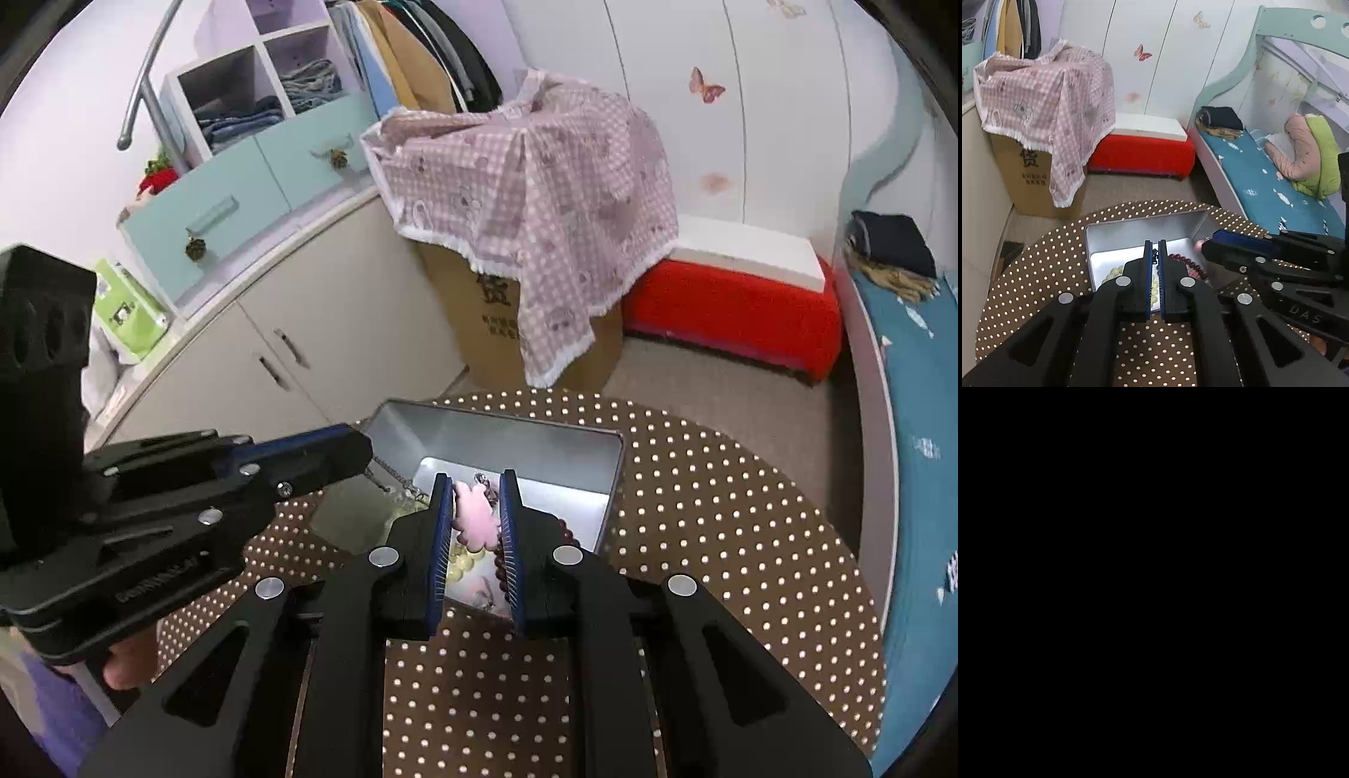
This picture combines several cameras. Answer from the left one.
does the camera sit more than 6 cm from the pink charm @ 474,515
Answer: yep
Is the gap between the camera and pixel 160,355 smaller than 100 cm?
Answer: yep
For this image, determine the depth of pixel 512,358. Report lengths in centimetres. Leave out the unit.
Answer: 111.4
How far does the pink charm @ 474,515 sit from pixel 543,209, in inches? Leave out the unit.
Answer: 25.6
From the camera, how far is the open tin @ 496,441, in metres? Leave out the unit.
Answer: 0.207
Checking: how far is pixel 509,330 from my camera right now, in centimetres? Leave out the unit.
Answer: 103.3
